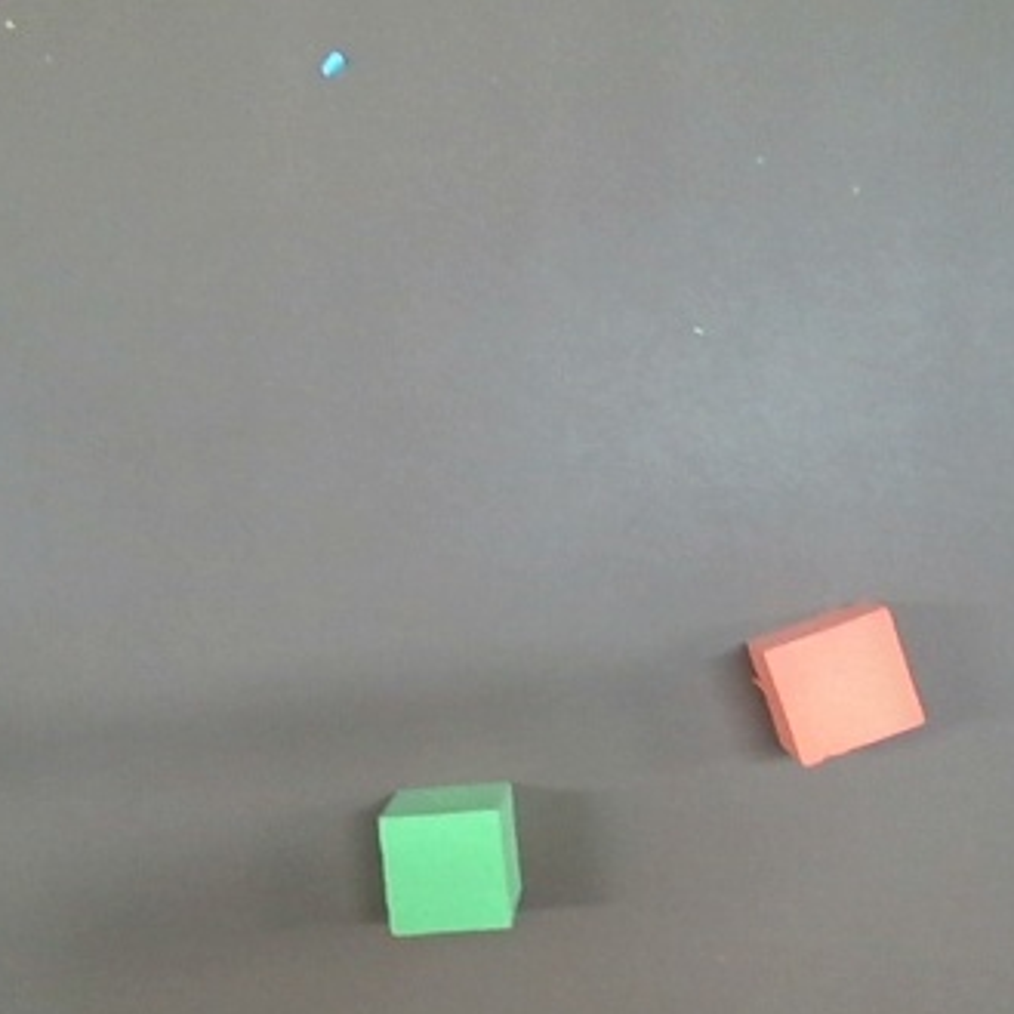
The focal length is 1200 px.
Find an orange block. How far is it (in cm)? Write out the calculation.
Pixel: (836, 682)
Edges: (769, 707), (903, 659)
Span in the image = √((903 − 769)² + (707 − 659)²) = 142 px
Real span ≈ 6.6 cm
Distance from the camera = focal length × real span ÷ span in the image = 1200 × 6.6 ÷ 142 = 55.8 cm
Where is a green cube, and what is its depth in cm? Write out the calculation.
Pixel: (451, 867)
Edges: (385, 864), (520, 854)
Span in the image = √((520 − 385)² + (864 − 854)²) = 135 px
Real span ≈ 6.6 cm
Distance from the camera = focal length × real span ÷ span in the image = 1200 × 6.6 ÷ 135 = 58.7 cm
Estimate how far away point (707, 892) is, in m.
0.64
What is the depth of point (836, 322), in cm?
59.5
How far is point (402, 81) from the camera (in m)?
0.58
